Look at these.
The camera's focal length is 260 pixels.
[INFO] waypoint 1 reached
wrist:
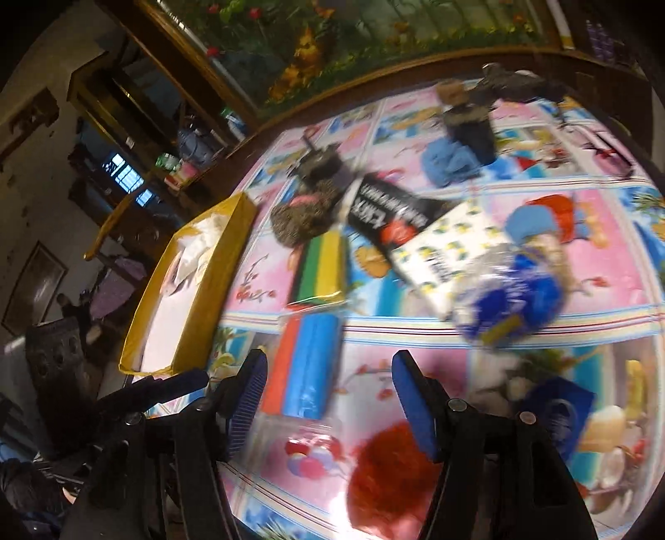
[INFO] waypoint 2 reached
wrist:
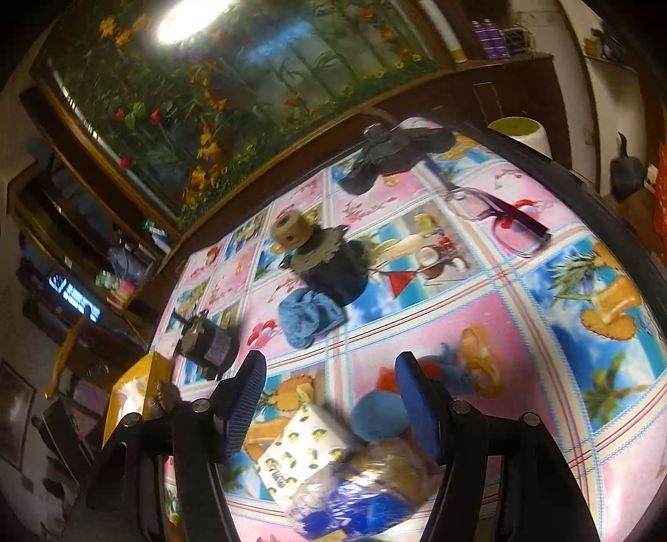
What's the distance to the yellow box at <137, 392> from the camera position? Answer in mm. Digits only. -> 312
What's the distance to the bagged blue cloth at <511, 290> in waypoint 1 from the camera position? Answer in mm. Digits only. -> 109
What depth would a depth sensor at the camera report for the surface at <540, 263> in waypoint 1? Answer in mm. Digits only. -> 105
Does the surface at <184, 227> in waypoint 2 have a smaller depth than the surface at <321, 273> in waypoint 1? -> Nope
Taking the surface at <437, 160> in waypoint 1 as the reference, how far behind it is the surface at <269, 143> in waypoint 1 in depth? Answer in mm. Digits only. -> 1206
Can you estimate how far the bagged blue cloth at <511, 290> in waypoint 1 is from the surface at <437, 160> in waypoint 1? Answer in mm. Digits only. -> 163
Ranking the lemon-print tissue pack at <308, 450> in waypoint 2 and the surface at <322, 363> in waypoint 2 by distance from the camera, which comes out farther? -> surface at <322, 363> in waypoint 2
